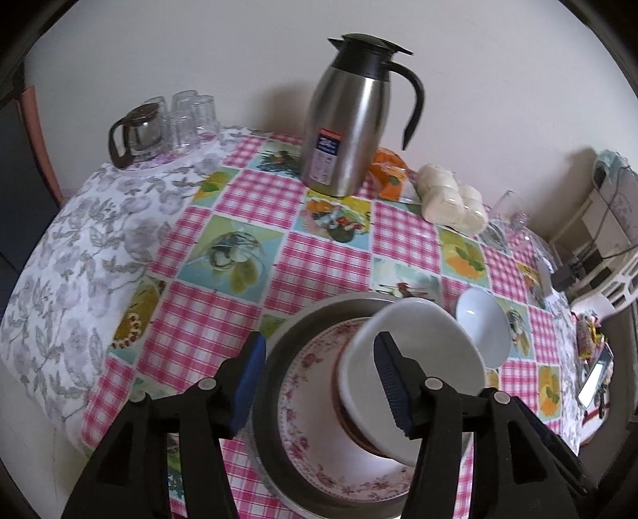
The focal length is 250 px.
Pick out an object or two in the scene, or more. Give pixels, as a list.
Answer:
- phone [594, 377]

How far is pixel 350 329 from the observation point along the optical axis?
8.93 inches

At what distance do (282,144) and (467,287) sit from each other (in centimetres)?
45.8

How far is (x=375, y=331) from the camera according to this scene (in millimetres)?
158

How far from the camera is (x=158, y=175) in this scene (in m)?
0.368

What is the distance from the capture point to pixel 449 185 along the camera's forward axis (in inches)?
15.20

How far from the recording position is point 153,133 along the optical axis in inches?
14.11

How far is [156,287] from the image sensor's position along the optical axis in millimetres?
261

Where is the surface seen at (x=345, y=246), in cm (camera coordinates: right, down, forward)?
(4.0, -4.1, 35.1)

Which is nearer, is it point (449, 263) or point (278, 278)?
point (278, 278)

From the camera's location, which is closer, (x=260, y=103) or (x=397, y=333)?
(x=397, y=333)

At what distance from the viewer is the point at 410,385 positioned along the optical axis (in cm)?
7.7

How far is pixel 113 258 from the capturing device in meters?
0.266

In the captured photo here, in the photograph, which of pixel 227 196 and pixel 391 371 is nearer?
pixel 391 371

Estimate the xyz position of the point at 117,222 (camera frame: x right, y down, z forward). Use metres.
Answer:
(-0.330, -0.086, 0.296)

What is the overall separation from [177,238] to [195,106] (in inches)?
12.10

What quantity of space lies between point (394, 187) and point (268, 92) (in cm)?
35.4

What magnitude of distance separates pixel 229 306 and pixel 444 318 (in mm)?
224
